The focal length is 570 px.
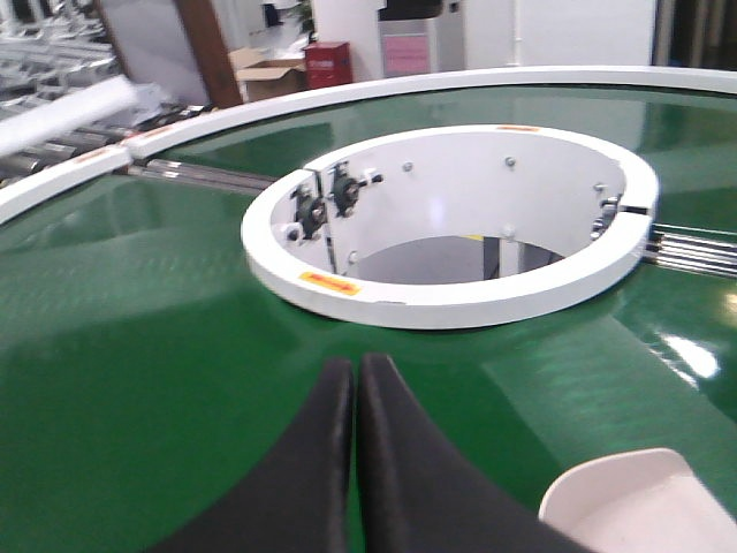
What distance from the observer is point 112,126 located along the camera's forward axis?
1757mm

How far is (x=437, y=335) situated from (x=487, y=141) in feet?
1.978

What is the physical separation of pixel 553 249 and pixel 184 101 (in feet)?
4.785

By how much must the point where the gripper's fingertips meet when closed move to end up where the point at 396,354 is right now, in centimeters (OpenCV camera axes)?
(4.5, 7.4, 46.2)

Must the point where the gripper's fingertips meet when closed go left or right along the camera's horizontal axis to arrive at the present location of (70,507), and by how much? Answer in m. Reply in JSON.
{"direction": "left", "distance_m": 0.228}

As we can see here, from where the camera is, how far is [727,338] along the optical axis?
21.54 inches

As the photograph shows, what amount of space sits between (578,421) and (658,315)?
0.187 meters

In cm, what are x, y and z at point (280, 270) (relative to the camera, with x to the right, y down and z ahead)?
(-8.8, 2.1, 69.0)

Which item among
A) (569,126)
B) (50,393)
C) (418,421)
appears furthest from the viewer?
(569,126)

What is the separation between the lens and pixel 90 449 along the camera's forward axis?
1.690 feet

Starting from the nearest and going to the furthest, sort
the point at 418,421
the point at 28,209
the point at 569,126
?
the point at 418,421, the point at 28,209, the point at 569,126

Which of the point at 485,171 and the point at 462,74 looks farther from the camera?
the point at 462,74

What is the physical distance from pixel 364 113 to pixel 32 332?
99.7cm

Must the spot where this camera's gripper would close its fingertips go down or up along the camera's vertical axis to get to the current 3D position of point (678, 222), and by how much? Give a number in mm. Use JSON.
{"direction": "up", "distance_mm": 71}

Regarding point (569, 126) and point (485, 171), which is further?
point (569, 126)

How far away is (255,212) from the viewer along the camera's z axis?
85.9 centimetres

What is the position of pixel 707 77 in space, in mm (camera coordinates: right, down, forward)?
(794, -392, 1269)

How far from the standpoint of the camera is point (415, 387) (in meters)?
0.536

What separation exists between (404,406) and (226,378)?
51.6 cm

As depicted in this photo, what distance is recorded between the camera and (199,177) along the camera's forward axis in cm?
116.4

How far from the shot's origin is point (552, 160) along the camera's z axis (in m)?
1.018

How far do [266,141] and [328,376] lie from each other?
1309 mm

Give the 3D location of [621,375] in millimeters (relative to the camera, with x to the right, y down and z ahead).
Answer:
(245, 111, 520)

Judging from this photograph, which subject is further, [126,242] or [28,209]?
[28,209]

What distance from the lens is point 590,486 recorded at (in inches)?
15.23

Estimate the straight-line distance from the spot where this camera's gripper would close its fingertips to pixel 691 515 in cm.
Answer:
38.9

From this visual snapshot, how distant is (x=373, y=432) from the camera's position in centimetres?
9.1
